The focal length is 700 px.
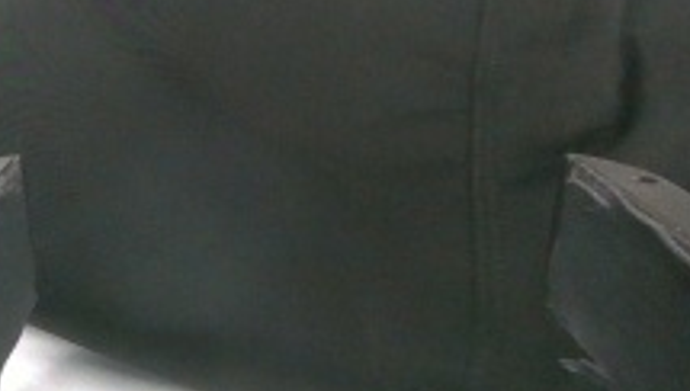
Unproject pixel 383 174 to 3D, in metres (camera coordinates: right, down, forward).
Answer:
(0.008, -0.005, 0.170)

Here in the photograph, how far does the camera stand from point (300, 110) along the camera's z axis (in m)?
0.170

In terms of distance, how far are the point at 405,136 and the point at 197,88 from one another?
0.053 m

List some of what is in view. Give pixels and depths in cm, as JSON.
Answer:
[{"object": "garment", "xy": [312, 59], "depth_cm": 17.8}]

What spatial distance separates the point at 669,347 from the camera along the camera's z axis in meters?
0.084

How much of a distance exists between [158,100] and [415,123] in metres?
0.064

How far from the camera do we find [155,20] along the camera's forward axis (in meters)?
0.169

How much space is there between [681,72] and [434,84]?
81 mm

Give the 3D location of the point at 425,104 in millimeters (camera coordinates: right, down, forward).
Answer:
(19, -23, 182)

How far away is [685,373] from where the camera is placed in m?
0.082

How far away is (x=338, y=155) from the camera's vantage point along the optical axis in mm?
168

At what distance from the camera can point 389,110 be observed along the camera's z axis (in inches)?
7.00

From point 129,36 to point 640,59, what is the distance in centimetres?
14.7

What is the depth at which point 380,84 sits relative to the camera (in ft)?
0.593

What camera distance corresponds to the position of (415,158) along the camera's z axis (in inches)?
6.86
